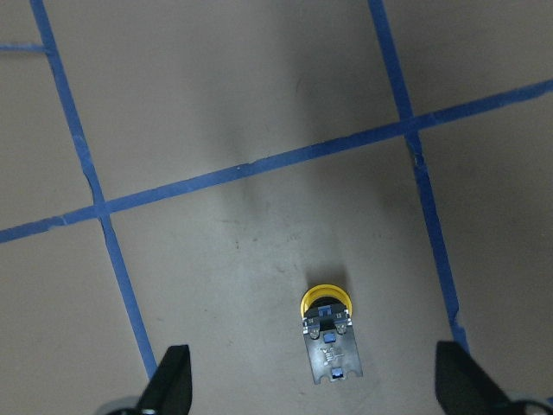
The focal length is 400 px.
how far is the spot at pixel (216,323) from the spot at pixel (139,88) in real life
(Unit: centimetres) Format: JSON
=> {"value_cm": 18.9}
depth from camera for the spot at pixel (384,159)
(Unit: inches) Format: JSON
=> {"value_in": 11.6}
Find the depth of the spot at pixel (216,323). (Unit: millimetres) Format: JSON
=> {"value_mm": 316}
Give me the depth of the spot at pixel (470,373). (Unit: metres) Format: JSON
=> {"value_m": 0.121}
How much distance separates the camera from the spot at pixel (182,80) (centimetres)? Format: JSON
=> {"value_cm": 29.6}
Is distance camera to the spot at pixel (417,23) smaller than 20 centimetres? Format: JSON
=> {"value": false}
